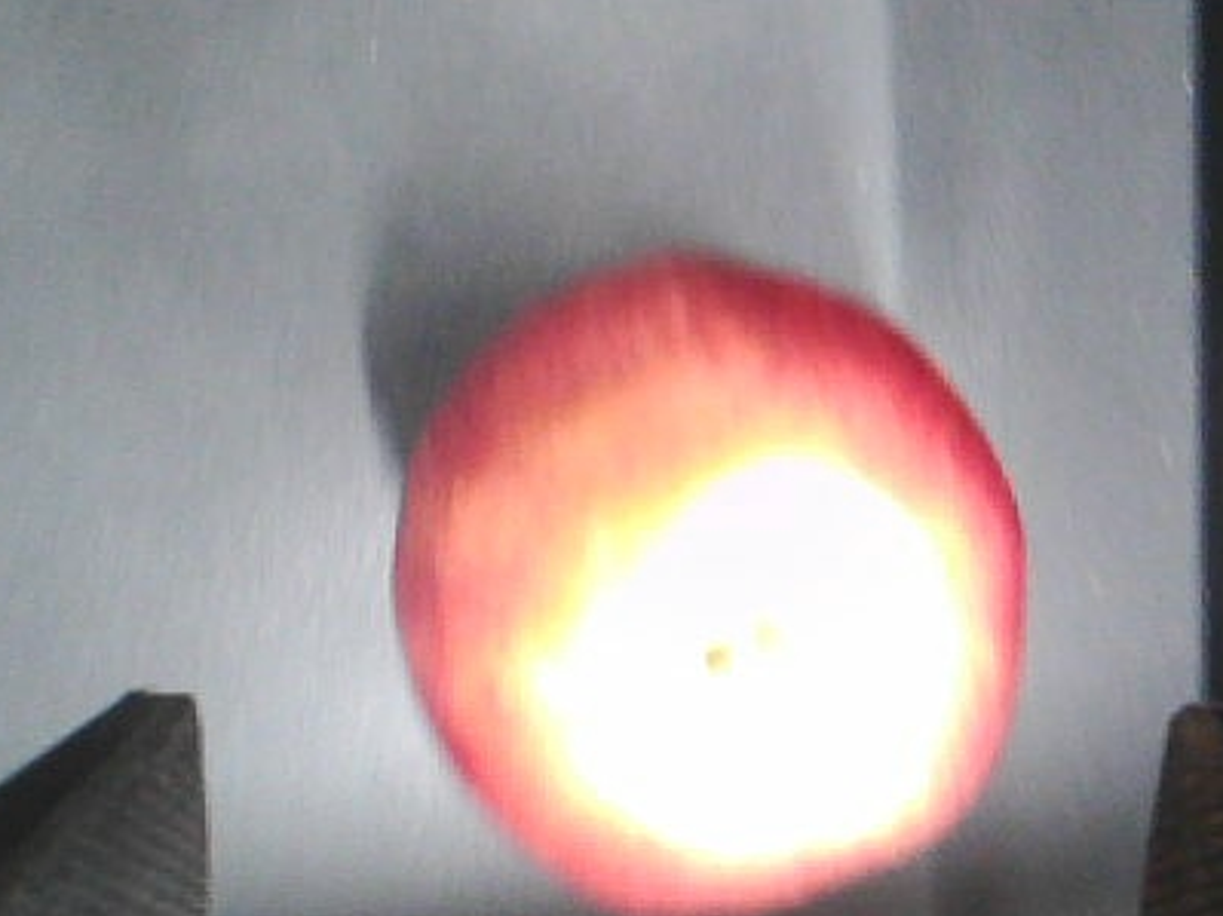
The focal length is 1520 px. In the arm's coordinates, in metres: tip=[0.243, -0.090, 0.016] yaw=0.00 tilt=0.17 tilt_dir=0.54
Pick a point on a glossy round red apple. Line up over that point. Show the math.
Glossy round red apple: at (712, 589)
Where the gripper would land: (647, 609)
Gap right in the image ≈ 0.007 m
Gap up in the image ≈ 0.002 m
Image right, in the arm's axes = (cos(yaw), sin(yaw)) = (cos(0.00), sin(0.00)) = (1.000, 0.000)
Image up, in the arm's axes = (-sin(yaw), cos(yaw)) = (0.000, 1.000)
Move = gap right × image right + gap up × image up = 0.007 × (1.000, 0.000) + 0.002 × (0.000, 1.000) = (0.007, 0.002) m
Target = tip + move = (0.243, -0.090) + (0.007, 0.002) = (0.250, -0.088) m
Length of the move = √(0.007² + 0.002²) = 0.007 m
Lined up already (within 0.02 m)? 0.007 < 0.02, so yes
